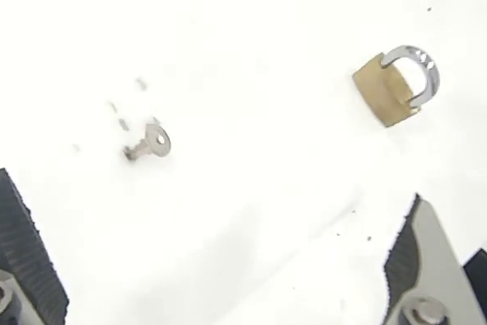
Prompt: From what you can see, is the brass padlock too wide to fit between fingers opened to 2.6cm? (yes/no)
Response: yes

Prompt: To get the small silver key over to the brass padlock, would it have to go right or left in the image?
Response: right

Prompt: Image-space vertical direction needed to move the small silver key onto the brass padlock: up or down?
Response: up

